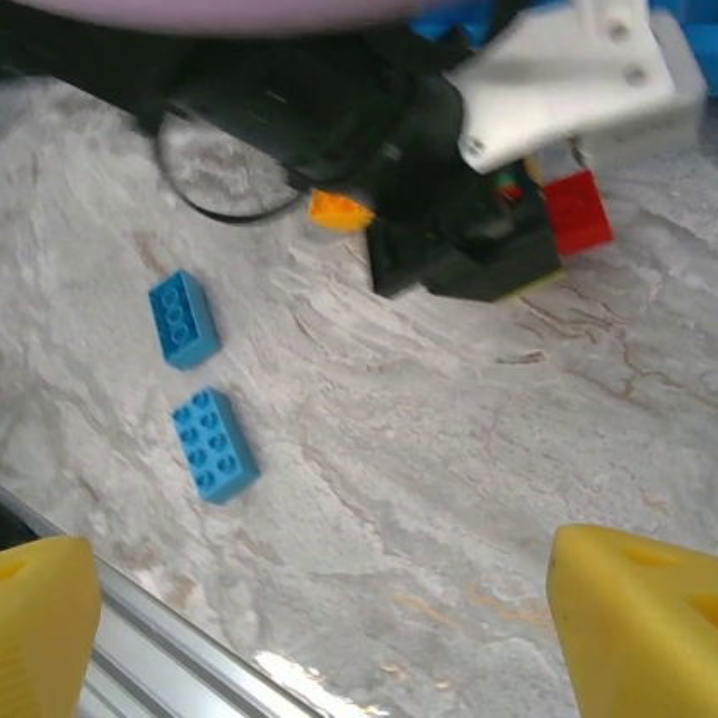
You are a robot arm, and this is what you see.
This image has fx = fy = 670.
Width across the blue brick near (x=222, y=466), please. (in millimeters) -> 35 millimeters
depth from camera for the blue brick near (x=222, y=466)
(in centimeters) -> 37.9 centimeters
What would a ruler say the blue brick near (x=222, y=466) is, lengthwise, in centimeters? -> 6.4 centimeters
